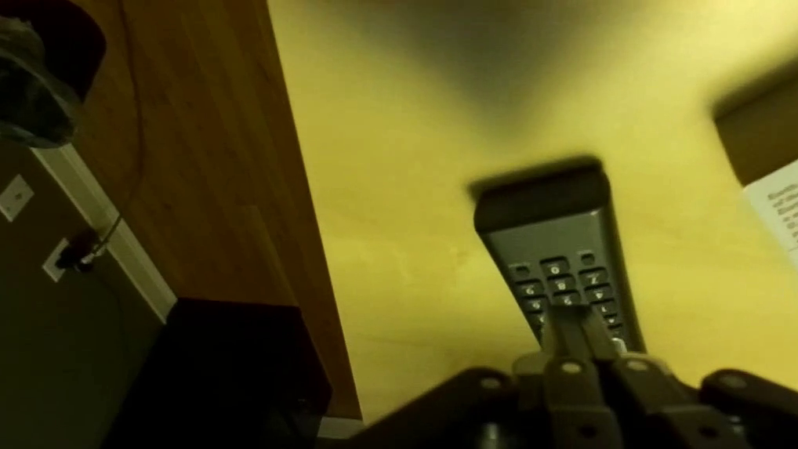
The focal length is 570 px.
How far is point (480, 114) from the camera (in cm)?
20.1
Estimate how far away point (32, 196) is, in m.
1.54
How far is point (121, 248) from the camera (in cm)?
189.9
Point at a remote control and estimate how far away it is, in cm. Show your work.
Pixel: (546, 229)
Opposite edges: (504, 277), (621, 252)
Apparent size = √((621 − 504)² + (277 − 252)²) = 120 px
True size ≈ 4.5 cm
Depth = focal length × true size / apparent size = 570 × 4.5 / 120 = 21.4 cm
